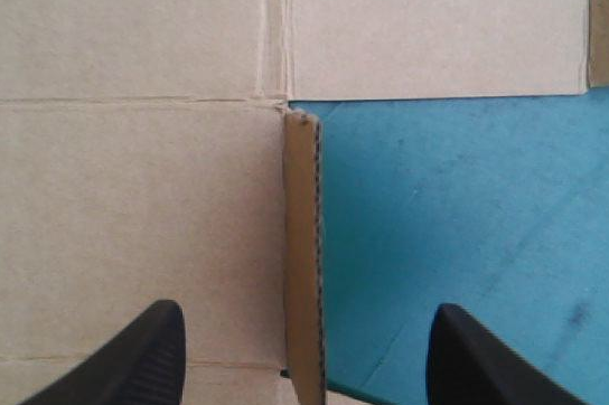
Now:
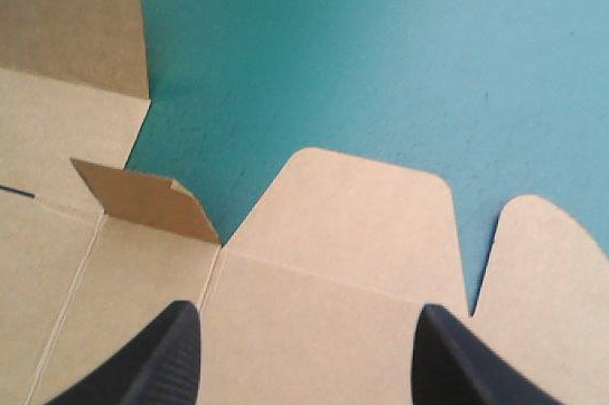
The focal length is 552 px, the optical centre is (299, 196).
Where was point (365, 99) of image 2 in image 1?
out of view
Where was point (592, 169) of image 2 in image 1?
out of view
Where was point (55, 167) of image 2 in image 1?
out of view
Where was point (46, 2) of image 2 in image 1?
out of view
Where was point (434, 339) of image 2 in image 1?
on the gripper
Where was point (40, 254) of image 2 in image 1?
out of view
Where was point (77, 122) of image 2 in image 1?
out of view
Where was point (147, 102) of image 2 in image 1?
out of view
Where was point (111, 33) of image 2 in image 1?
out of view
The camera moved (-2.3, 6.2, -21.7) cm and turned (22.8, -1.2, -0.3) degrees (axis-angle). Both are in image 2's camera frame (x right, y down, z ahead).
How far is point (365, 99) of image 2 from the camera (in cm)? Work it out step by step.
Same point in image 1: out of view, so can't triangulate
Depth ≈ 43.8 cm
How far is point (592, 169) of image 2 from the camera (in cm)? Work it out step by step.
Same point in image 1: out of view, so can't triangulate
Depth ≈ 40.1 cm
